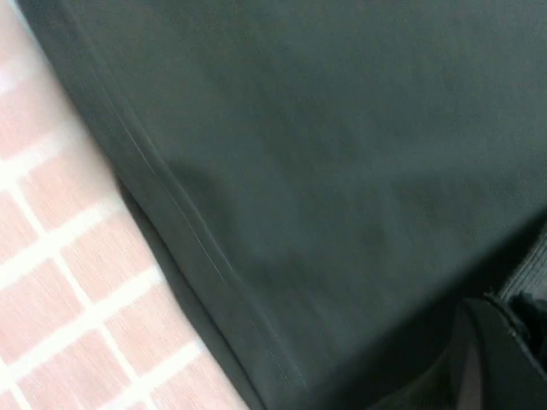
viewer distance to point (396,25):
11.0 inches.
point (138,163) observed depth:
10.4 inches.
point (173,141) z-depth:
10.4 inches.
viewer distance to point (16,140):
10.5 inches.
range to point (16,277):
10.1 inches.
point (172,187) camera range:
10.3 inches.
